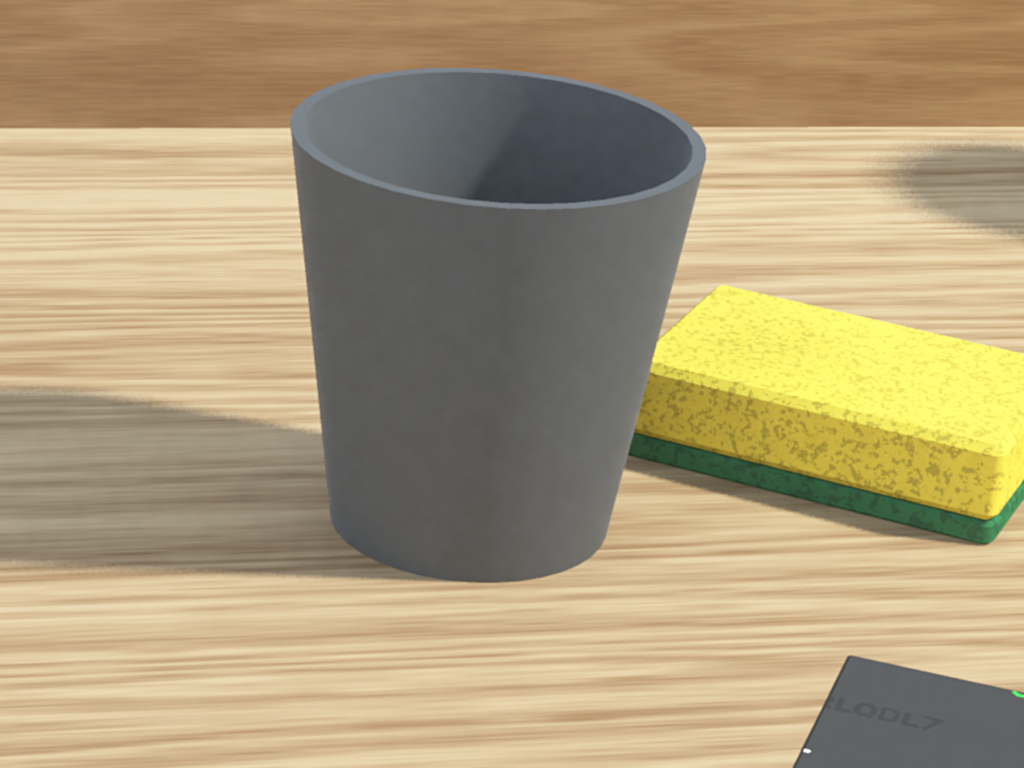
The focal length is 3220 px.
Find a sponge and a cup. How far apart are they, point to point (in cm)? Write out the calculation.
Sponge: at (839, 412), depth ≈ 75.2 cm
Cup: at (485, 307), depth ≈ 67.4 cm
Offset in the image plane ≈ 8.5 cm
Depth offset = 75.2 − 67.4 = 7.8 cm
Distance = √(offset in the image plane² + depth offset²) = √(8.5² + 7.8²) = 11.5 cm
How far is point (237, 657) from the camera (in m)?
0.672
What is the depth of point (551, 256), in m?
0.669
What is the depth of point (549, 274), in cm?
67.1
